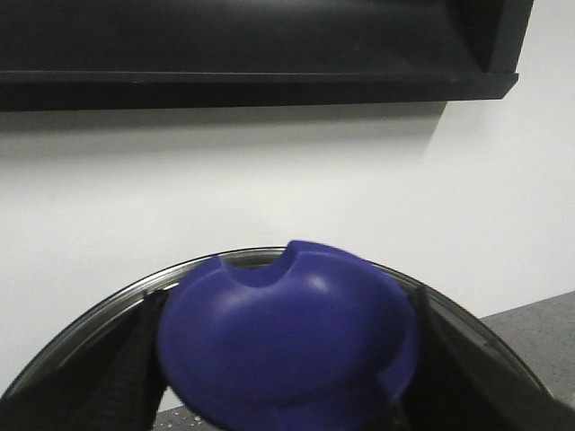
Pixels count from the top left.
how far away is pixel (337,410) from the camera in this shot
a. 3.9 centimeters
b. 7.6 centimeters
b. 7.6 centimeters
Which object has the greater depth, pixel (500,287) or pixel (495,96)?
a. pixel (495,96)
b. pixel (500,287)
b. pixel (500,287)
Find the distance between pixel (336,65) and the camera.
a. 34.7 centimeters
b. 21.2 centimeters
a. 34.7 centimeters
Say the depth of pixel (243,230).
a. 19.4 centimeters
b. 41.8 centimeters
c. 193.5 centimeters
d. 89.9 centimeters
b. 41.8 centimeters
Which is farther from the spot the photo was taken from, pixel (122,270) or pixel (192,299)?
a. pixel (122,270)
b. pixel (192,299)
a. pixel (122,270)
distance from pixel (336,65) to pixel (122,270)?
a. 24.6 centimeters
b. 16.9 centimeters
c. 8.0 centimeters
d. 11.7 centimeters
a. 24.6 centimeters
